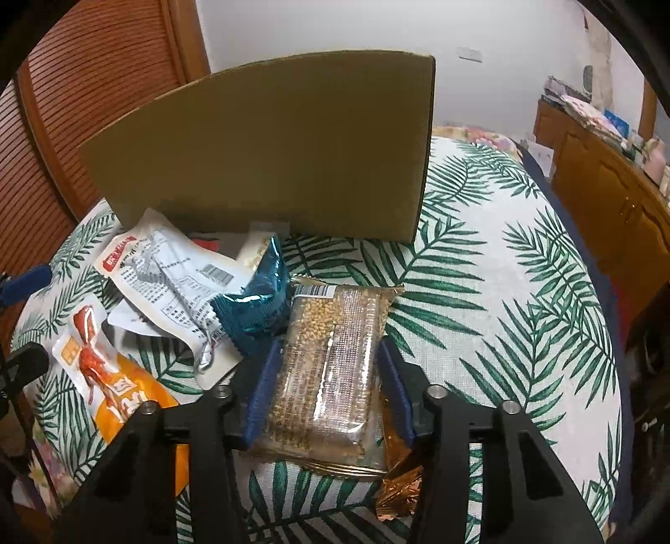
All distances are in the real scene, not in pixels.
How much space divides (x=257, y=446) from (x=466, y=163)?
329mm

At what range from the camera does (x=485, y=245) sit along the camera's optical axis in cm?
16.8

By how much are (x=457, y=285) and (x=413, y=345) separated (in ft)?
0.172

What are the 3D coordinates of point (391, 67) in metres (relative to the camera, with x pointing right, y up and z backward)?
(0.028, 0.095, -0.085)

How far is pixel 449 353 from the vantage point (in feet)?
0.403

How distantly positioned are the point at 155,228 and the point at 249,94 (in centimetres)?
12.8

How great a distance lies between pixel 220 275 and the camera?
147mm

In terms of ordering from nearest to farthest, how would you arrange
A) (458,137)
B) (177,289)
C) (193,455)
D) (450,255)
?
(193,455) → (177,289) → (450,255) → (458,137)

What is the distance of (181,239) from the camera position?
167 millimetres

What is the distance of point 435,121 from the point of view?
158.3 centimetres

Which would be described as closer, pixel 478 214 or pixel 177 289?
pixel 177 289

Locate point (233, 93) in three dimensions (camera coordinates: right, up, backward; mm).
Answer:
(-51, 98, -104)

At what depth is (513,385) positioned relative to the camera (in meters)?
0.104

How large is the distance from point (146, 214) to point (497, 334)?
28.5 centimetres

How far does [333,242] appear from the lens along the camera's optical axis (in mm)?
181

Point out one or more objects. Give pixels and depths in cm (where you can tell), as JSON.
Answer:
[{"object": "orange-and-white chicken-foot packet", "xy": [105, 377]}, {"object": "clear grain-bar packet", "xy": [327, 368]}, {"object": "white snack packet", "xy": [168, 272], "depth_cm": 13.9}, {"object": "crumpled gold wrapper", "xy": [398, 481], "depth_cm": 7.8}, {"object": "open cardboard box", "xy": [272, 147], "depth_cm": 13.2}, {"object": "leaf-print cloth", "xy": [503, 293], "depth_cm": 14.1}]

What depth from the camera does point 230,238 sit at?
7.76 inches
